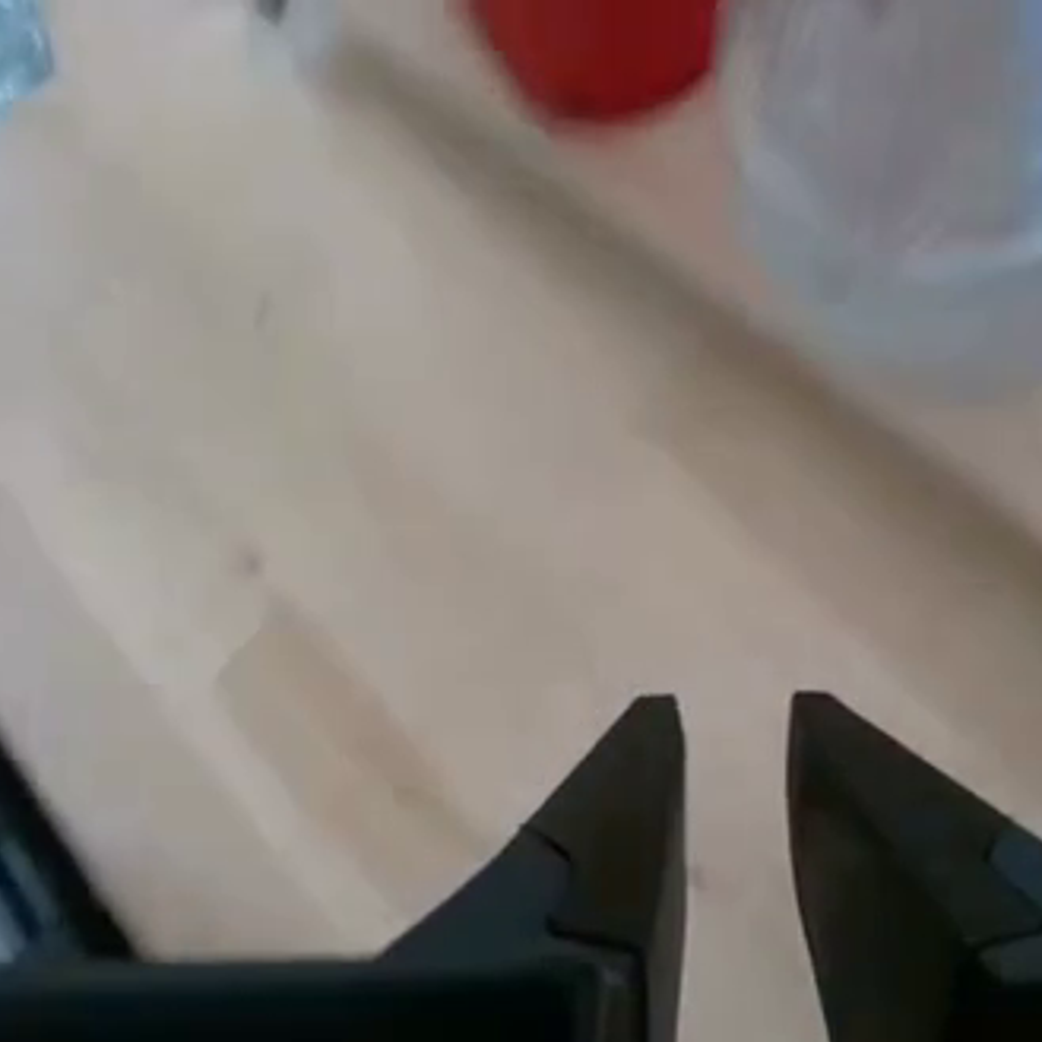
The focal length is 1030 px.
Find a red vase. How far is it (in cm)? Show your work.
Location: (600, 58)
Edges: (501, 60), (711, 60)
Size in pixels = 711 - 501 = 210 px
Actual size ≈ 4.5 cm
Distance = focal length × actual size / size in pixels = 1030 × 4.5 / 210 = 22.1 cm
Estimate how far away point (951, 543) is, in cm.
22.3
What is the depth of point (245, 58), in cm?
31.9
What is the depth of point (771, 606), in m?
0.23
